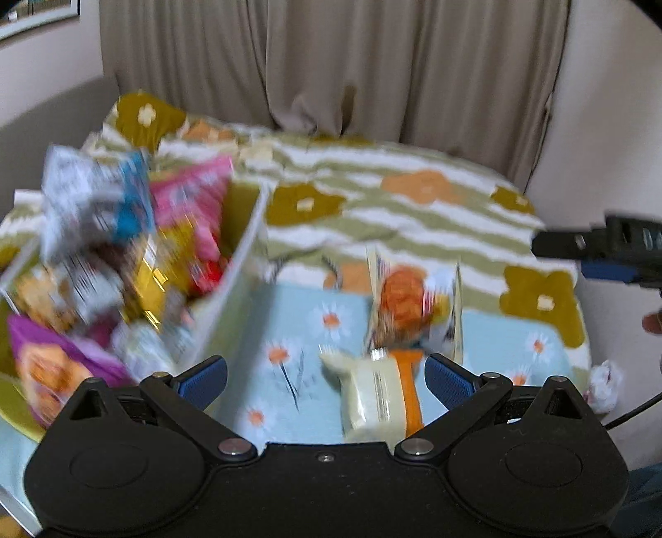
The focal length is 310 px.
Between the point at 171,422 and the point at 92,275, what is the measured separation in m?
0.235

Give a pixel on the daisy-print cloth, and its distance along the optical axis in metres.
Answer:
(289,326), 0.345 metres

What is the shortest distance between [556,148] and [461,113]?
446 millimetres

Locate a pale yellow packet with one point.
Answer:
(372, 397)

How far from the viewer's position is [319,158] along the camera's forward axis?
1.017 metres

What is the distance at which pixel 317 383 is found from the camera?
30.0 cm

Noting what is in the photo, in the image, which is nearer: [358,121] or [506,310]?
[506,310]

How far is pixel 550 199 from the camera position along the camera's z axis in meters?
1.005

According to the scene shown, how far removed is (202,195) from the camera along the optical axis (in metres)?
0.291

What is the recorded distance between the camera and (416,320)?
0.284m

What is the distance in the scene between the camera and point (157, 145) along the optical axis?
931mm

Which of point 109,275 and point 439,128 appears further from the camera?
point 439,128

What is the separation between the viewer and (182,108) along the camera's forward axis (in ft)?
4.045

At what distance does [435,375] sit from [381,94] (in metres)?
1.285

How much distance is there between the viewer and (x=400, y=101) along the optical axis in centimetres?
110.7

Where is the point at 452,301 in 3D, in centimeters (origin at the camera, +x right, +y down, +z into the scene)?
(12.7, 1.4, 29.0)

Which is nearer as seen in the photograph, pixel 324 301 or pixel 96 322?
pixel 96 322

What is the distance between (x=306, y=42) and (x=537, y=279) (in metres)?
1.163

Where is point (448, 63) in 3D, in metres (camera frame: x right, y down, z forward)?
(0.507, -0.923, 0.949)
